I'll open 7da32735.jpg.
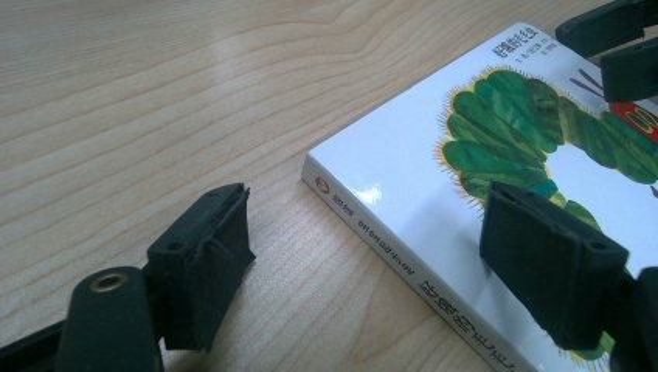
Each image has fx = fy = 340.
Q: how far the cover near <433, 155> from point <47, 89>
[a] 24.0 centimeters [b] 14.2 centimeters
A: [b] 14.2 centimeters
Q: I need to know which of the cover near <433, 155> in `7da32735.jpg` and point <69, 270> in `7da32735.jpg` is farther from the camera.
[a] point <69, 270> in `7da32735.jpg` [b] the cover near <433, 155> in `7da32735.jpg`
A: [b] the cover near <433, 155> in `7da32735.jpg`
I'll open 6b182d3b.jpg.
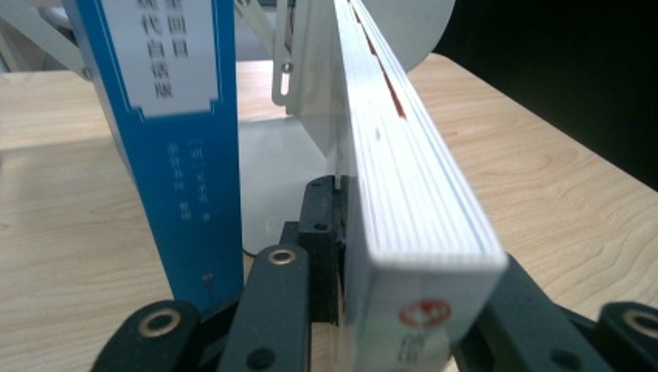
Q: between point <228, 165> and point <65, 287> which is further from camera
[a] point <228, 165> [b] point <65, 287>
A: [b] point <65, 287>
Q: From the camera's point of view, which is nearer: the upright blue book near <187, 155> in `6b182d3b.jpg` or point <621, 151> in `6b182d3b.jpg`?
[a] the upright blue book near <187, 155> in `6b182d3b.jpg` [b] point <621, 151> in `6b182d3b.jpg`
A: [a] the upright blue book near <187, 155> in `6b182d3b.jpg`
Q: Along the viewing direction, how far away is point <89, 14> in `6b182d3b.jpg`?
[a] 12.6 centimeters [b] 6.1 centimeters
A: [b] 6.1 centimeters
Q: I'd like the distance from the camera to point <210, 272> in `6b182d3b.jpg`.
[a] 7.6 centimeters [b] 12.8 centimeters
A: [b] 12.8 centimeters
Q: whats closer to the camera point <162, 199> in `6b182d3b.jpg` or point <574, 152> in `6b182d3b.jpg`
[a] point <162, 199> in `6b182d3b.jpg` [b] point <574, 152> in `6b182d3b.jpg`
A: [a] point <162, 199> in `6b182d3b.jpg`
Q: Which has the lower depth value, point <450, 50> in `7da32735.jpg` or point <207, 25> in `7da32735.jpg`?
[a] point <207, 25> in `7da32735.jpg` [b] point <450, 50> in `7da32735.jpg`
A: [a] point <207, 25> in `7da32735.jpg`
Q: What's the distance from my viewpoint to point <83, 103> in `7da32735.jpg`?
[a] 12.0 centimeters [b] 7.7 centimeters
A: [a] 12.0 centimeters
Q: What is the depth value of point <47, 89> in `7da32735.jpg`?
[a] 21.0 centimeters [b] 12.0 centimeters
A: [b] 12.0 centimeters
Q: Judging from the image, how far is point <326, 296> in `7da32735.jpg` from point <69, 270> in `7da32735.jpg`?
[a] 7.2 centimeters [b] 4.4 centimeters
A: [a] 7.2 centimeters
